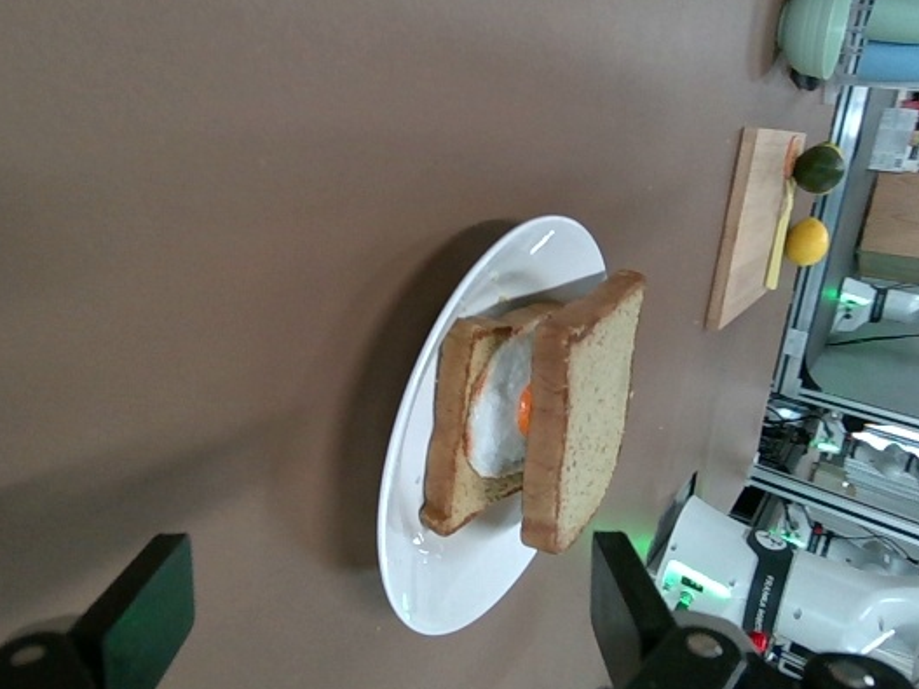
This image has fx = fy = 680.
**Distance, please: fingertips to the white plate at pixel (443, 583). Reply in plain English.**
The white plate at pixel (443, 583) sits 205 mm from the gripper's fingertips.

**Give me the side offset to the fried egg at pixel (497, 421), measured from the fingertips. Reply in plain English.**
Measured sideways from the fingers, the position of the fried egg at pixel (497, 421) is 41 mm to the right.

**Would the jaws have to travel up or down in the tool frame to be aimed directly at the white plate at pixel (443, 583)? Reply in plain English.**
For pointing at the white plate at pixel (443, 583), the required vertical shift in the gripper's own frame is down.

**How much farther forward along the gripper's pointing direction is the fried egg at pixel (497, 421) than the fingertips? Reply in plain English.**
The forward offset of the fried egg at pixel (497, 421) from the gripper's fingertips along the gripper's axis is 175 mm.

